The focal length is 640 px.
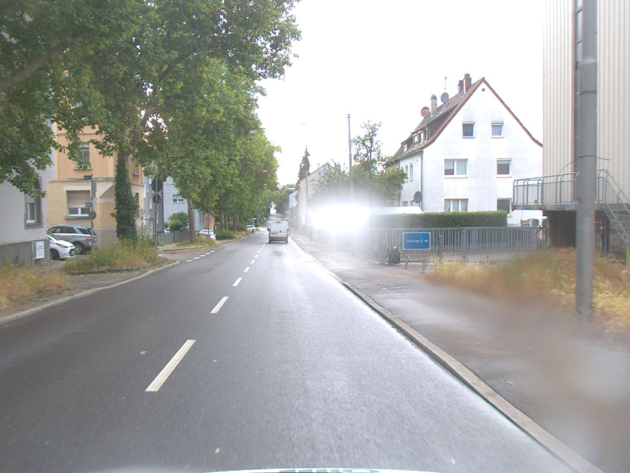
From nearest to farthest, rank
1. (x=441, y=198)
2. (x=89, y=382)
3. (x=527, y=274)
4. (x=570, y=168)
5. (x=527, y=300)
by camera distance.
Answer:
(x=89, y=382) → (x=527, y=300) → (x=527, y=274) → (x=570, y=168) → (x=441, y=198)

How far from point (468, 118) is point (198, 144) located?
20222mm

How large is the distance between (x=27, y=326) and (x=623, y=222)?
17586mm

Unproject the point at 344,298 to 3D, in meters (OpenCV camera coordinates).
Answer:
(0.70, 1.40, 15.18)

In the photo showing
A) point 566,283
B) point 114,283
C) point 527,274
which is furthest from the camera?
point 114,283

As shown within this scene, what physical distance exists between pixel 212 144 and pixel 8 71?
99.5 ft

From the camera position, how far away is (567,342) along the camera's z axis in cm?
838

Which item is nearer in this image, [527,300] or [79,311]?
[527,300]

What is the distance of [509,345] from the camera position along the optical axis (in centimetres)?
829

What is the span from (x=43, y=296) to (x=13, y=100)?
508cm

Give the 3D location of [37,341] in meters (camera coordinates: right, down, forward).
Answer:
(-3.90, 1.41, 8.83)

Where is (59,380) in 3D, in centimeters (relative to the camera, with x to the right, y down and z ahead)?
(-269, 145, 661)

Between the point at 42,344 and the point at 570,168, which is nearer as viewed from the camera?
the point at 42,344

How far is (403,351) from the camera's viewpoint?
338 inches

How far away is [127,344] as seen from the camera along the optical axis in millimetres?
8775

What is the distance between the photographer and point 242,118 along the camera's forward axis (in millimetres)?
49628

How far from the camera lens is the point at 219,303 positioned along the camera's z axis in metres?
13.5

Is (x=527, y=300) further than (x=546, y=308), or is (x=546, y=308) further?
(x=527, y=300)

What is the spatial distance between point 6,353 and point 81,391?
241 cm

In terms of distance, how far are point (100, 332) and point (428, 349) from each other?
4.92 m

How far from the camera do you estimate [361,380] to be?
678 centimetres

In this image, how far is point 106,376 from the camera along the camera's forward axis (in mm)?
6811

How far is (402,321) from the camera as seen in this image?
10.7 m
